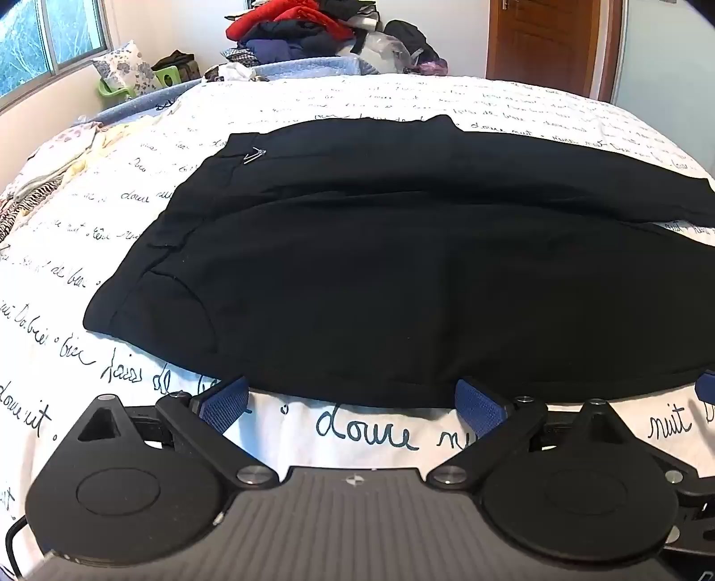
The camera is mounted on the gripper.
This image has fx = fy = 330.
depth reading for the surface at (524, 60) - 1728 millimeters
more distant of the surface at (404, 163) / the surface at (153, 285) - the surface at (404, 163)
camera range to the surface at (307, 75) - 856 millimeters
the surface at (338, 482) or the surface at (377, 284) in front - the surface at (338, 482)
